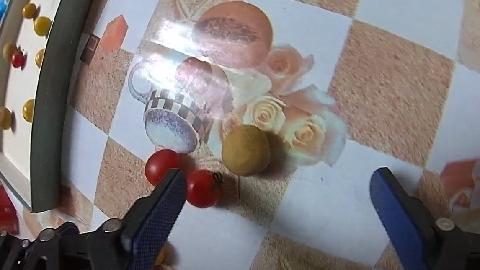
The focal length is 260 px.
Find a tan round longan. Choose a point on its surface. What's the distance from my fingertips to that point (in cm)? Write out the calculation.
Where the fingertips would meet: at (280, 173), depth ≈ 12.9 cm
Tan round longan: at (246, 150), depth ≈ 12.1 cm
Ahead = object depth - fingertip depth = 12.1 - 12.9 = -0.8 cm
Right of the fingertips ≈ -1.6 cm
Down from the fingertips ≈ -1.4 cm
Distance = √(ahead² + right² + down²) = √((-0.8)² + (-1.6)² + (-1.4)²) = 2.3 cm
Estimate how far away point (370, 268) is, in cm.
11.9
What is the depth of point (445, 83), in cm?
12.3
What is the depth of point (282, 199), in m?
0.134
